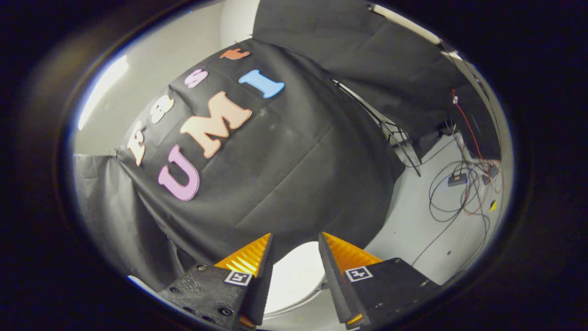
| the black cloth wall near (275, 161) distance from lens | 65.4 centimeters. |
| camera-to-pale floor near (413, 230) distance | 41.1 centimeters. |
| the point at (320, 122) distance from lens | 65.6 centimeters. |
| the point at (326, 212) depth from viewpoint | 62.8 centimeters. |
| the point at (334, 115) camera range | 66.5 centimeters. |
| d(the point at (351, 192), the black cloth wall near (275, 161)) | 37.8 centimeters. |
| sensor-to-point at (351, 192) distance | 63.9 centimeters. |
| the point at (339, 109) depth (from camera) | 68.2 centimeters. |
